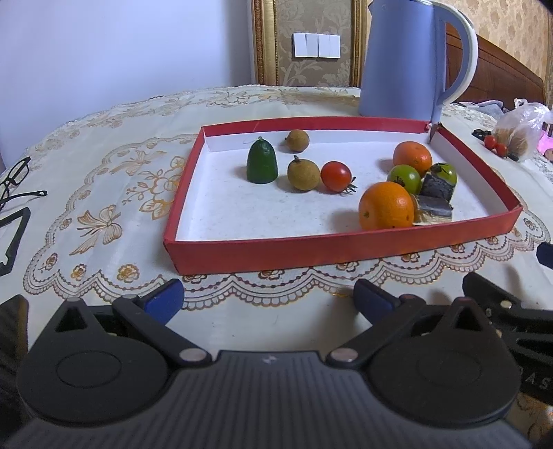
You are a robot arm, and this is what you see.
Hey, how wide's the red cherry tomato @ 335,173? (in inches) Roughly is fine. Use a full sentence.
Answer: A grasp on the red cherry tomato @ 335,173 requires a jaw opening of about 1 inch.
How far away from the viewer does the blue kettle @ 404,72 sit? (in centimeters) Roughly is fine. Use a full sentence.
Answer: The depth of the blue kettle @ 404,72 is 30 centimeters.
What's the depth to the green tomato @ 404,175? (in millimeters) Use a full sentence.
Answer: Looking through the camera, the green tomato @ 404,175 is about 197 millimeters away.
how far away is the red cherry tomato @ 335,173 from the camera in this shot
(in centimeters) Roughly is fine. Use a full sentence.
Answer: In this image, the depth of the red cherry tomato @ 335,173 is roughly 22 centimeters.
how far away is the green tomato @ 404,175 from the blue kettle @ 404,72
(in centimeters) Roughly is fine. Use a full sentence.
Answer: The green tomato @ 404,175 lies at a distance from the blue kettle @ 404,72 of about 22 centimeters.
